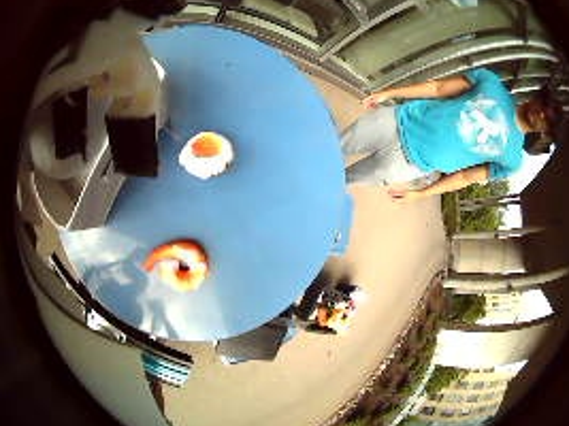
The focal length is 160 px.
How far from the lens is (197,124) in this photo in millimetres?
361

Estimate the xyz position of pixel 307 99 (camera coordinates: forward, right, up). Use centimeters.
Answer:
(55.1, 8.7, 46.7)

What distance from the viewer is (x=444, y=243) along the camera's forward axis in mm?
4777

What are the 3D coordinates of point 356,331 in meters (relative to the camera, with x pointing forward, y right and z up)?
(1.863, 0.955, -1.729)

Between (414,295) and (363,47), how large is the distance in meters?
5.330

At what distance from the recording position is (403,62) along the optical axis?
1282mm

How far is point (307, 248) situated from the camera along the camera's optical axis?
21.75 inches

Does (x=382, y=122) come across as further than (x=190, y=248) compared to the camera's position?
Yes

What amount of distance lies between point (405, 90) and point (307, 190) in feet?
2.305

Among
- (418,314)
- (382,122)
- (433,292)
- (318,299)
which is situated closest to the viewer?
(382,122)

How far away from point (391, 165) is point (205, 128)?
2.529 feet

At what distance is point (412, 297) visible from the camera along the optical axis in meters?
3.054

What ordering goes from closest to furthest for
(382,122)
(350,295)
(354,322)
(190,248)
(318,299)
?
(190,248) → (382,122) → (318,299) → (350,295) → (354,322)

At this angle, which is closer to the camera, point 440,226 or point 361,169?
point 361,169

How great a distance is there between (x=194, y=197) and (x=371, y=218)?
6.949ft

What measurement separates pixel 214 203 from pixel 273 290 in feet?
1.024

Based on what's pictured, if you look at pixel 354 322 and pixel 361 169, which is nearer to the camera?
pixel 361 169

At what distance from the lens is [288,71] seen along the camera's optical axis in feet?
1.643

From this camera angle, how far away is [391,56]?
1.221 metres

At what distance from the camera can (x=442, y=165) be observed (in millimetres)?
457

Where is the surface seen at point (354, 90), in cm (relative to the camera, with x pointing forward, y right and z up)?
(181.3, 102.7, 182.6)

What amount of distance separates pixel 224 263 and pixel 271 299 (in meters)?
0.191

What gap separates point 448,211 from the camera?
4.554 m
